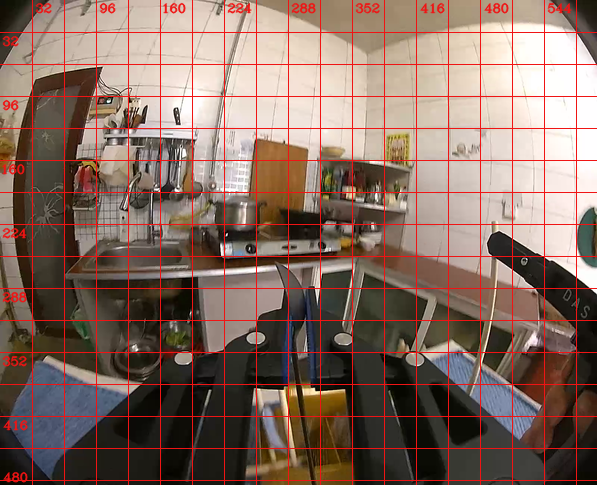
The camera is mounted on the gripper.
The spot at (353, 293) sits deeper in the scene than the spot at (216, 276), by 0.42 m.
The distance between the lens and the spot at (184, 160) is 1.22 m.
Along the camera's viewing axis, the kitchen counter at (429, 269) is 1.24 m out.
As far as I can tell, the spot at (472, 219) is 1.22 m from the camera.
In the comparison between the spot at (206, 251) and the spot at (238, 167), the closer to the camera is the spot at (206, 251).
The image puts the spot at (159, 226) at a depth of 1.15 m.
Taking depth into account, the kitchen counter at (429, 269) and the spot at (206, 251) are 1.29 m apart.
